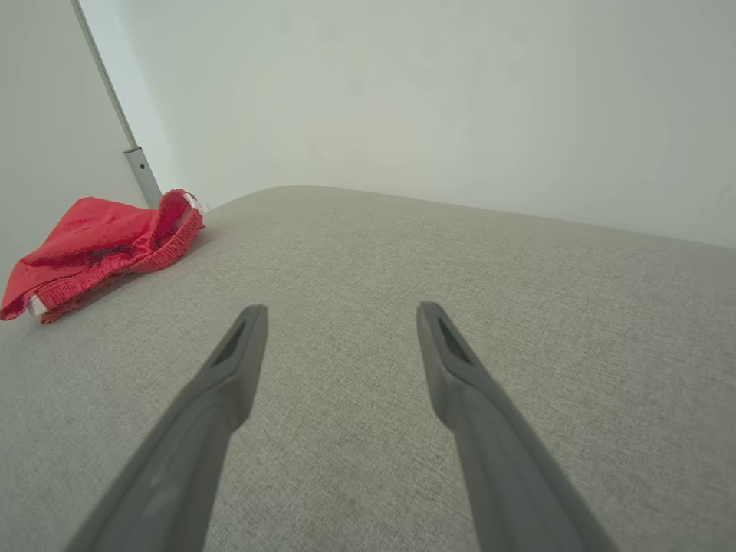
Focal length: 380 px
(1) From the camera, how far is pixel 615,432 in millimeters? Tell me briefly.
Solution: 157 millimeters, roughly.
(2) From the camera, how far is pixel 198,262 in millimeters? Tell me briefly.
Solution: 344 millimeters, roughly.
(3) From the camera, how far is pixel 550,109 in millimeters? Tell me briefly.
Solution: 465 millimeters, roughly.
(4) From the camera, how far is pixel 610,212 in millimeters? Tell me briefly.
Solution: 469 millimeters, roughly.
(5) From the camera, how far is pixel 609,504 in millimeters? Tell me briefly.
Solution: 134 millimeters, roughly.
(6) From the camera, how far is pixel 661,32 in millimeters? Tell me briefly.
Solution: 379 millimeters, roughly.
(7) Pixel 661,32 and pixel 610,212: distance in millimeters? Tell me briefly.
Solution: Somewhere around 184 millimeters.
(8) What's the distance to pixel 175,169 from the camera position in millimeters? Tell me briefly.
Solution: I'd say 1036 millimeters.
